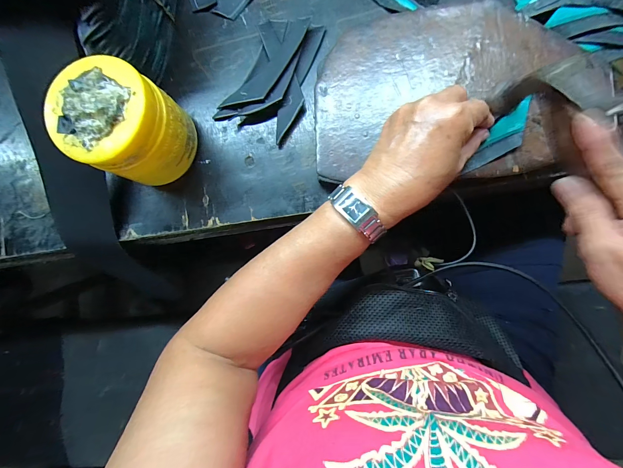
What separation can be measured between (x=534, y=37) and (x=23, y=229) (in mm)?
587

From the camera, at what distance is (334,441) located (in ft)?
0.57

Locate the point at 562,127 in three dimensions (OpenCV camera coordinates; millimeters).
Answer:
(192, -81, 221)

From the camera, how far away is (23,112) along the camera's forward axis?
0.28 metres

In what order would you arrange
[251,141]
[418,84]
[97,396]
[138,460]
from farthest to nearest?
[97,396], [251,141], [418,84], [138,460]

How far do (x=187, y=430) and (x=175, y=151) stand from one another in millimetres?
234

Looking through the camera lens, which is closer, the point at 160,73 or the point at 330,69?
the point at 330,69

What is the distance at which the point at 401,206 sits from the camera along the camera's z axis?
23.0cm

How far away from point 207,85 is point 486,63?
294mm

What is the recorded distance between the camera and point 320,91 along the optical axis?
297 millimetres

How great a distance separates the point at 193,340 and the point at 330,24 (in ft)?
1.14

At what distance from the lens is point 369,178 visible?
23.5 centimetres

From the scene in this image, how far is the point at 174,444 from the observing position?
0.18 metres

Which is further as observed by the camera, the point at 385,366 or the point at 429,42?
the point at 429,42

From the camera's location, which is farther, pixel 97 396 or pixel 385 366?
pixel 97 396

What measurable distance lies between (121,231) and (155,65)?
18.9 centimetres

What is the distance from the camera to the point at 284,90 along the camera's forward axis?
1.012 ft

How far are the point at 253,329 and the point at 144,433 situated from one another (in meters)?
0.09

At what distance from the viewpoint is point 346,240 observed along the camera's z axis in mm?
236

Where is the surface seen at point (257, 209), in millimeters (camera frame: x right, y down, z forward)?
(-60, -27, 317)

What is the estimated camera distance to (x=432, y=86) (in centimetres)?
28.4

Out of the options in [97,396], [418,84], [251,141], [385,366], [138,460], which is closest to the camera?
[138,460]

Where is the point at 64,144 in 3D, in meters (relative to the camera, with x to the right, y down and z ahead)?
(-0.205, -0.074, 0.240)
